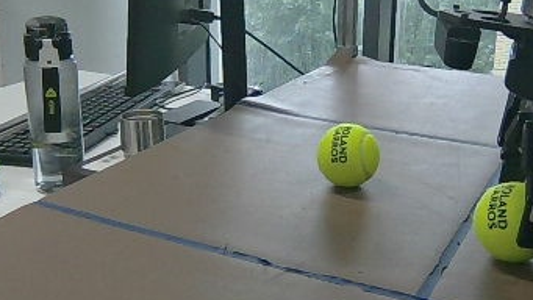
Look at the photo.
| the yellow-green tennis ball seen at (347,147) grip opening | 6.5 cm |
